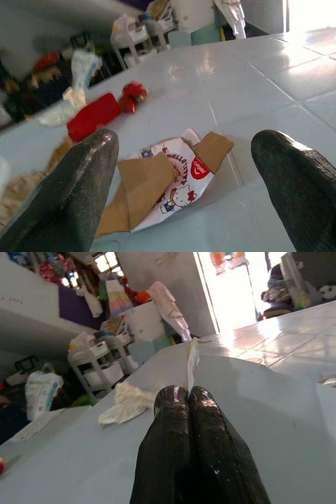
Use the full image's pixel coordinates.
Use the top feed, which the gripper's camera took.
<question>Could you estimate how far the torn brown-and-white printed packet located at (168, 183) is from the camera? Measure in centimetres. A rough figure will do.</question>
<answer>The torn brown-and-white printed packet located at (168, 183) sits about 20 centimetres away.</answer>
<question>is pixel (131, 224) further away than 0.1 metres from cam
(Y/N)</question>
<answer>Y</answer>
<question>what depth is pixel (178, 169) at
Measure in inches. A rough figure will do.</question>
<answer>That's 8 inches.</answer>
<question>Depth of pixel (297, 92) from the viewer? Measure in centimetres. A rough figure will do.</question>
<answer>It's roughly 29 centimetres from the lens.</answer>
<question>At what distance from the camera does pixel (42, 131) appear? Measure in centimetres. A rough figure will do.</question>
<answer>Roughly 47 centimetres.</answer>
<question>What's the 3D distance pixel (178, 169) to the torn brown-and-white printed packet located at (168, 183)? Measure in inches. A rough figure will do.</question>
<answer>Roughly 1 inch in a straight line.</answer>
